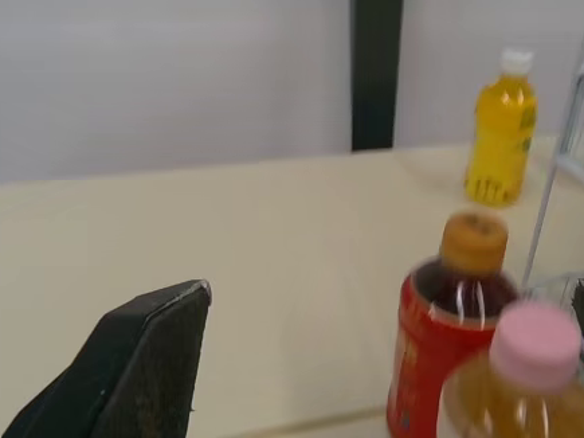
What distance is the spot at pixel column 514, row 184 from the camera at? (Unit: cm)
Its depth is about 53.5 centimeters.
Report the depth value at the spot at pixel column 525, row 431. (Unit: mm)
Around 178 millimeters.
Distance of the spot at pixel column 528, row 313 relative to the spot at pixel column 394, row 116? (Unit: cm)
Approximately 65.2 centimeters.
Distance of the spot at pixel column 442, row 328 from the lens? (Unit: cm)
24.0 centimeters, roughly.
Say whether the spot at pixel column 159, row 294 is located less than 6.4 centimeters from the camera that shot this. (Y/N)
N
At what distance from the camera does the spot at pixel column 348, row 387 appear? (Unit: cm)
About 34.9 centimeters from the camera.
